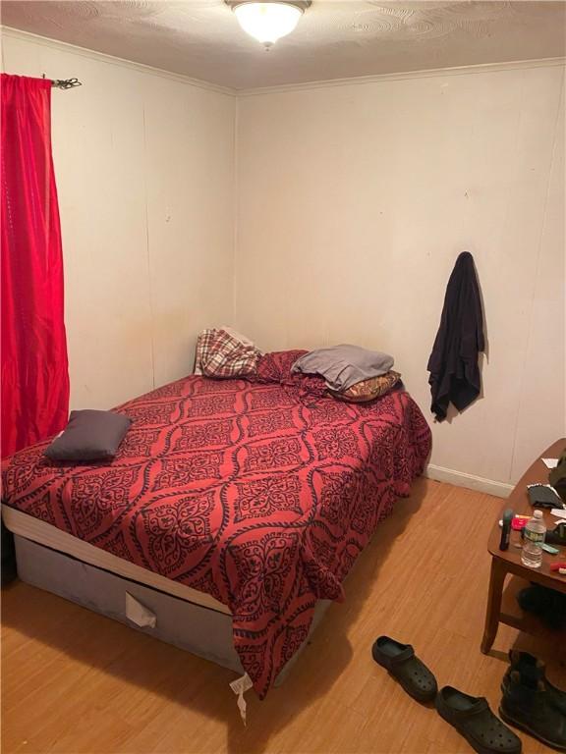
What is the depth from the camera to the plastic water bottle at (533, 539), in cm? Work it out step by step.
Opposite edges: (538, 510), (530, 568)
Real size across the line of sight ≈ 21.1 cm
Size in pixels = √((538 - 530)² + (568 - 510)²) = 59 px
Focal length ≈ 570 px
Distance from the camera = focal length × real size / size in pixels = 570 × 21.1 / 59 = 203.8 cm
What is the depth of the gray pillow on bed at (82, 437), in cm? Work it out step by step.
Opposite edges: (44, 456), (130, 419)
Real size across the line of sight ≈ 39.2 cm
Size in pixels = √((130 - 44)² + (456 - 419)²) = 94 px
Distance from the camera = focal length × real size / size in pixels = 570 × 39.2 / 94 = 237.7 cm
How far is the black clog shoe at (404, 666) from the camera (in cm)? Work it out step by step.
Opposite edges: (376, 638), (436, 697)
Real size across the line of sight ≈ 30.9 cm
Size in pixels = √((436 - 376)² + (697 - 638)²) = 84 px
Distance from the camera = focal length × real size / size in pixels = 570 × 30.9 / 84 = 209.7 cm
